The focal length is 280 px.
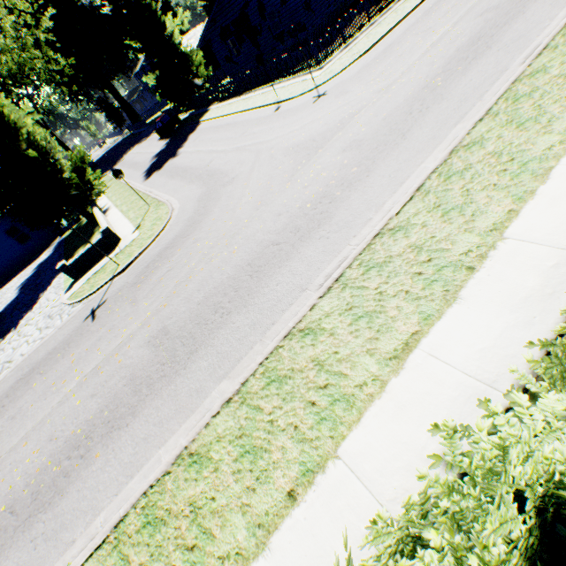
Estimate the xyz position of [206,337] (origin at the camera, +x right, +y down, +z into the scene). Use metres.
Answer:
(-1.73, 1.23, 6.39)

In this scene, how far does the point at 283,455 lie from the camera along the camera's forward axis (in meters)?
3.86

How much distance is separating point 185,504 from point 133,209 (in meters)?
16.7

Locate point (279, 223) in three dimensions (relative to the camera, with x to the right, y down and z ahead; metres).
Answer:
(-0.09, -1.68, 7.97)

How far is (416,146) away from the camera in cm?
718

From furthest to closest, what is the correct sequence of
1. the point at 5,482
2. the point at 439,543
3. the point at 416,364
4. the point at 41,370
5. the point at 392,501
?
the point at 41,370 → the point at 5,482 → the point at 416,364 → the point at 392,501 → the point at 439,543

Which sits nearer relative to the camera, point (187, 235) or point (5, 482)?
point (5, 482)

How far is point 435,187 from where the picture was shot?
18.8 feet

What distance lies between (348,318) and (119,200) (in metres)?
21.7

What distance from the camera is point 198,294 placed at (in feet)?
25.2

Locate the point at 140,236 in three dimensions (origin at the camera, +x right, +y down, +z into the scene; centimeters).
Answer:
(-656, -213, 1300)

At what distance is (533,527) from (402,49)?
16083 millimetres

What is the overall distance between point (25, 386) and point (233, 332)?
8.24 metres

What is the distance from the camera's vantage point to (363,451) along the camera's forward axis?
11.3 ft

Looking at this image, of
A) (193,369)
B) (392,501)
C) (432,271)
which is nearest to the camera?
(392,501)

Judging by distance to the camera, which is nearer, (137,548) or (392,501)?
(392,501)

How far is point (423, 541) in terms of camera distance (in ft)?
7.79

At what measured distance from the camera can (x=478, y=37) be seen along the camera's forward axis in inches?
369

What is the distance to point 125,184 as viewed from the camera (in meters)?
24.0

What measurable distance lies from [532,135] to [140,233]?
1398 cm

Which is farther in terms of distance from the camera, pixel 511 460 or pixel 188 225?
pixel 188 225

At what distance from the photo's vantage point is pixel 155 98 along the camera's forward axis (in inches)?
2876

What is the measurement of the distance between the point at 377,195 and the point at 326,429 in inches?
205
